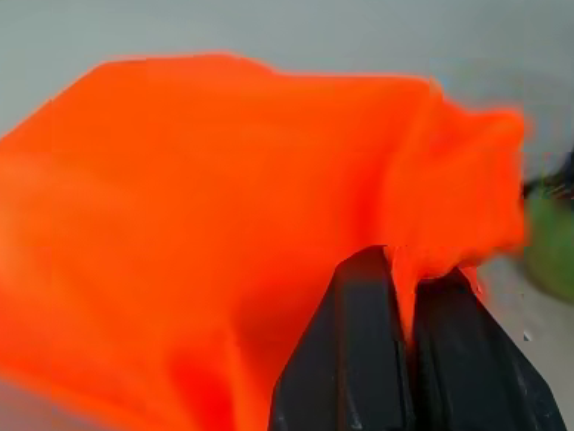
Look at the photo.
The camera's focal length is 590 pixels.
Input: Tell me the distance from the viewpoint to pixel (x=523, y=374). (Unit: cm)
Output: Seen from the camera, pixel (x=523, y=374) lies at a depth of 6.5 centimetres.
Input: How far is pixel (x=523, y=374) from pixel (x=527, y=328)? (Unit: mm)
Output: As the crow flies, pixel (x=523, y=374) to pixel (x=527, y=328) is 128 millimetres.
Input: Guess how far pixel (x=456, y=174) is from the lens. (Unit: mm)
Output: From the viewpoint of this photo, pixel (x=456, y=174) is 97 millimetres away.
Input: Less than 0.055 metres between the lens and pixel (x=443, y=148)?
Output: no
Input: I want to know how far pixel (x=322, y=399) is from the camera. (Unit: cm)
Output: Measured from the camera, pixel (x=322, y=399) is 6.3 centimetres away.
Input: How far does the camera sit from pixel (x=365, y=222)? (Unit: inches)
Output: In this image, the depth of pixel (x=365, y=222) is roughly 4.1 inches.
